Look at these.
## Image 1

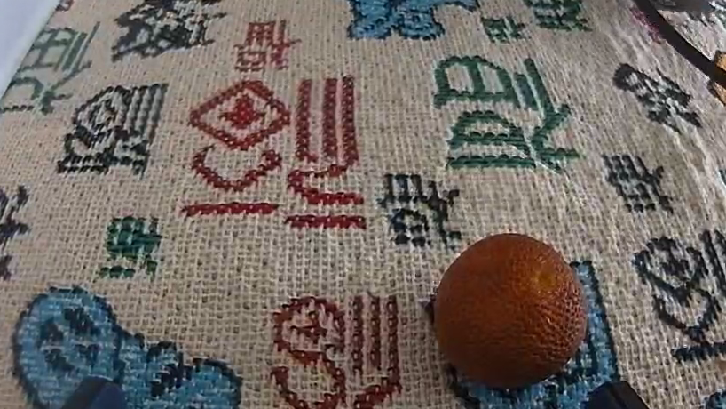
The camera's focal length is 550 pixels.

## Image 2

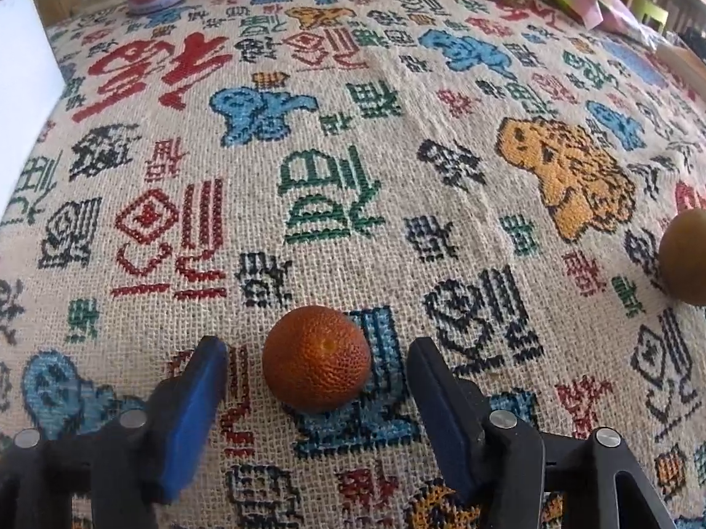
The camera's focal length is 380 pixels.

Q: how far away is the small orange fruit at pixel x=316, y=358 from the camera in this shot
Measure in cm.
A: I'd say 9.7 centimeters.
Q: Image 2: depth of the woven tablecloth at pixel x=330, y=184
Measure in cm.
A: The camera is 16.7 centimeters from the woven tablecloth at pixel x=330, y=184.
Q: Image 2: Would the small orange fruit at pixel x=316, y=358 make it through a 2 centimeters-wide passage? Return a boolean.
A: False
